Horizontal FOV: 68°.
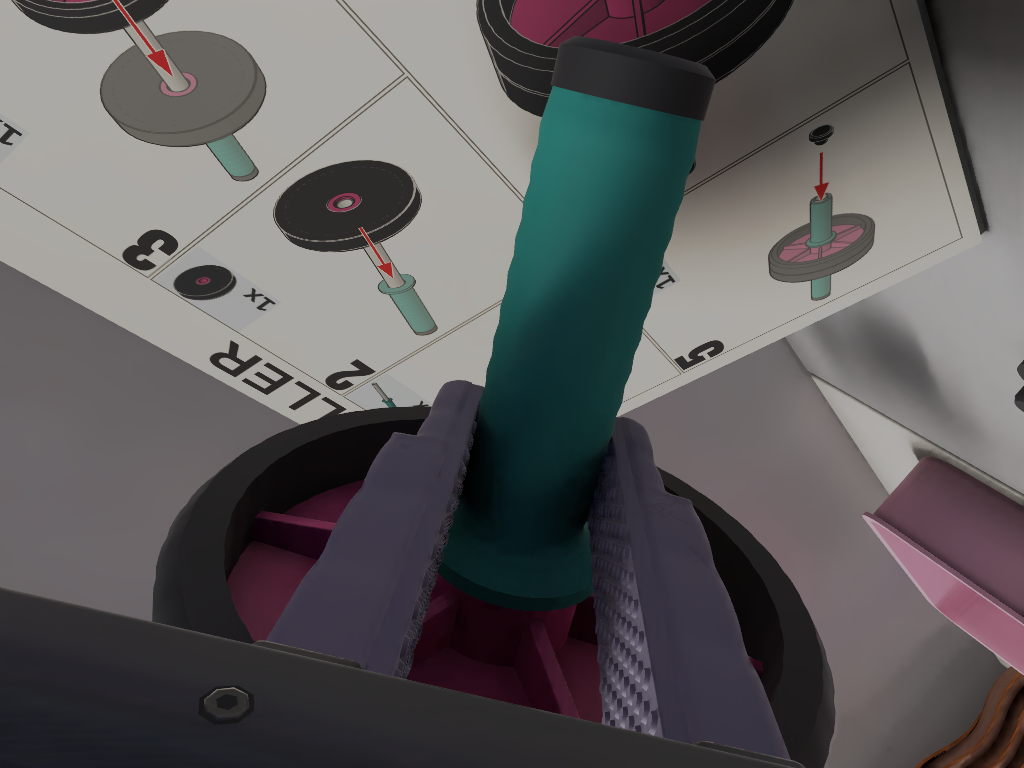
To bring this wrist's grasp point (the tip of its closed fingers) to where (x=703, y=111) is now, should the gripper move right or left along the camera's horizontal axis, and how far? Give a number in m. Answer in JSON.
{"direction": "right", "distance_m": 0.032}

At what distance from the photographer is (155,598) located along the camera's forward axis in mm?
167

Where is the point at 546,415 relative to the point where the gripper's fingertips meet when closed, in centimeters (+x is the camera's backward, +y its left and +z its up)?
(3.8, -0.1, 0.8)

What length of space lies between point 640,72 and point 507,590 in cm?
11.7

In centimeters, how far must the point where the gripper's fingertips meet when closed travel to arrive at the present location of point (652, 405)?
46.3

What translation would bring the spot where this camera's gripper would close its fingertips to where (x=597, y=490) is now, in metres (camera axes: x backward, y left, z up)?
(0.019, -0.015, -0.011)

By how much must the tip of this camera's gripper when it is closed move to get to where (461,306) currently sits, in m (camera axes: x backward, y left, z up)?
(-0.111, 0.028, 0.048)

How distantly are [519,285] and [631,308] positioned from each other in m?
0.025

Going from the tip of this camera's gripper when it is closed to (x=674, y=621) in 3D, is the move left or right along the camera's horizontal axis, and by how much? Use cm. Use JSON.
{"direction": "right", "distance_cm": 1.8}

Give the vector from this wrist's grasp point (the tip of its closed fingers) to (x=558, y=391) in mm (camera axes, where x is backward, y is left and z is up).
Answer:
(40, -4, 14)

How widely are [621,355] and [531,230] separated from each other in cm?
3.4

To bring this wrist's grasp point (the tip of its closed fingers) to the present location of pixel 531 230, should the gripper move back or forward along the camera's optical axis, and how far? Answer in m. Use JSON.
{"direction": "back", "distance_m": 0.046}

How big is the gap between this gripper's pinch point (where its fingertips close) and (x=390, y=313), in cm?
13.2

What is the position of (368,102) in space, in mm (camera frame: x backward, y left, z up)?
(-242, 46, 90)

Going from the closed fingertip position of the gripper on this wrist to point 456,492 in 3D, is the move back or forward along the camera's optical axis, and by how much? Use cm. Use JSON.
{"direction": "back", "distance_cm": 5.4}

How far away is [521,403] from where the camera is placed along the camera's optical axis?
0.560ft

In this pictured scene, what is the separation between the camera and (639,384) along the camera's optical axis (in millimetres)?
375

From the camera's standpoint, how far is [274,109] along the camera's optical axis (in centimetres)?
24.0

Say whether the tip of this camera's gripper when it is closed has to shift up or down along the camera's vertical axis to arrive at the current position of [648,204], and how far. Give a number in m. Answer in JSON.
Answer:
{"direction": "up", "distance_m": 0.052}

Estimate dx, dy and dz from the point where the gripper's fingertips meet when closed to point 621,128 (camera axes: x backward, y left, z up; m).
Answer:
(0.062, -0.014, 0.065)
